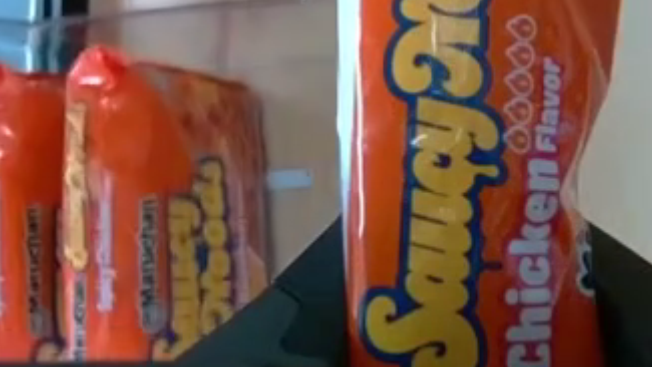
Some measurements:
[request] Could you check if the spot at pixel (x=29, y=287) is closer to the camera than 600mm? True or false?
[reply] True.
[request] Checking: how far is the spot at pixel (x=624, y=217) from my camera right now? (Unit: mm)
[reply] Roughly 270mm.
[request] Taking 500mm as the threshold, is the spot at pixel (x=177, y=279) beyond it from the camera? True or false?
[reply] False.
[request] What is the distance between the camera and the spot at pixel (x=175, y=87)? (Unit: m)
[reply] Roughly 0.270m.
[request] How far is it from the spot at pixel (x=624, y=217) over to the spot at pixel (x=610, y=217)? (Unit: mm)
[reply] Roughly 6mm.
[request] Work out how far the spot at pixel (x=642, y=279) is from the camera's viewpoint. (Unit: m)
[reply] Roughly 0.075m.
